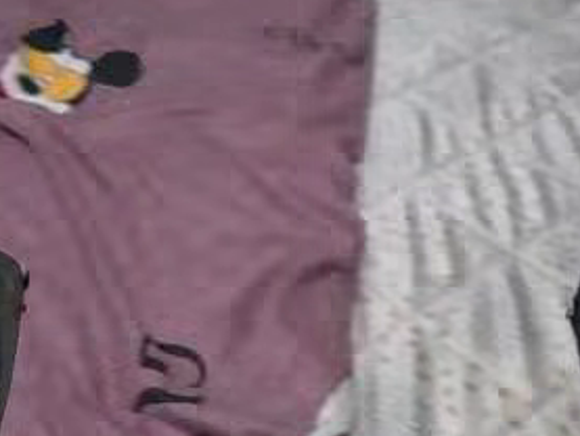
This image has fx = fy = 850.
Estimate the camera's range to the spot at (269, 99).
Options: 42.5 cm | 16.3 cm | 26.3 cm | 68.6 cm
68.6 cm
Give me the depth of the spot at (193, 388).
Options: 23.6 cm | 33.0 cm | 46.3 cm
46.3 cm
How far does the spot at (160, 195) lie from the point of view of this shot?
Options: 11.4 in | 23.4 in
23.4 in
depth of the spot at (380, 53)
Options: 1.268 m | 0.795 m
0.795 m
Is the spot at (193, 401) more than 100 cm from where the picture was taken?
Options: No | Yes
No
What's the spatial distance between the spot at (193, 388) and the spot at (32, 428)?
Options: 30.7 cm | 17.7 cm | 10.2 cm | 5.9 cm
10.2 cm
